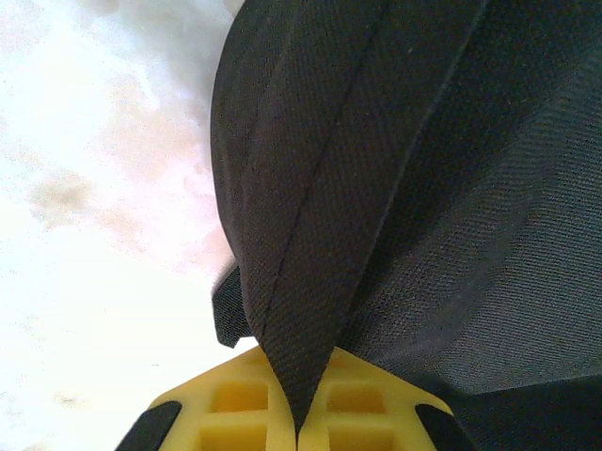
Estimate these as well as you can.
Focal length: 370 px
Subtracting the depth of pixel <312, 136> from that of pixel <16, 181> gives 87 millimetres.
Out of pixel <388, 396> and pixel <218, 291>, the one further from the camera is pixel <218, 291>.
In this image, the depth of pixel <324, 267> is roughly 63 millimetres.
The vector from pixel <16, 181> to pixel <324, 267> has a length of 156 millimetres.
The camera sees pixel <100, 270> at a depth of 178 millimetres.
From the lens, pixel <40, 75> is about 146 millimetres away.
